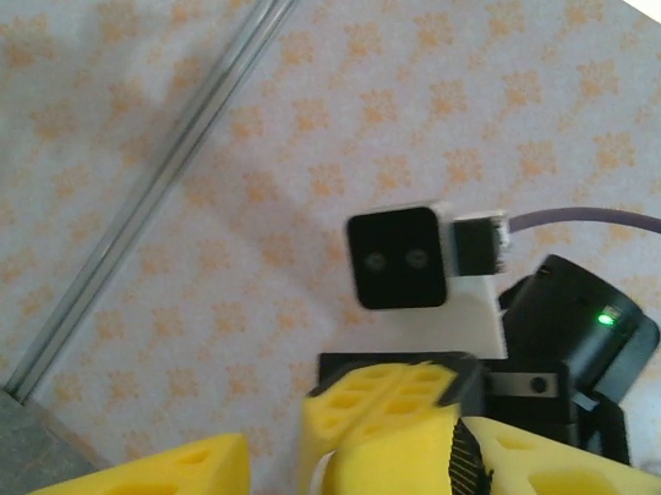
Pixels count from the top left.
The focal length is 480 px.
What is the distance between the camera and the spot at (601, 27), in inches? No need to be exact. Roughly 24 in.
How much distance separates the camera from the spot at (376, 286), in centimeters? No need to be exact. The depth is 20 cm.
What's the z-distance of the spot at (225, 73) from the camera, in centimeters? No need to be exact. That's 68 cm.
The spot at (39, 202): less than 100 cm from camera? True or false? True
